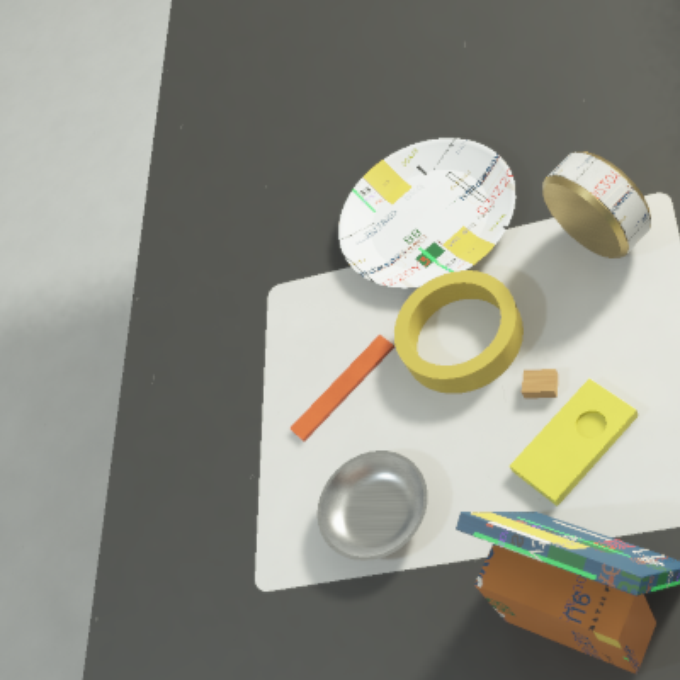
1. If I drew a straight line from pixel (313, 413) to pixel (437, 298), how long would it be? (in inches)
5
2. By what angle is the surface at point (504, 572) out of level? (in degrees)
0
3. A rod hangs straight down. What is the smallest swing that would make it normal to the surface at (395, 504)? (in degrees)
0
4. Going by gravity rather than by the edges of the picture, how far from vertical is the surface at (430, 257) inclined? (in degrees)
89
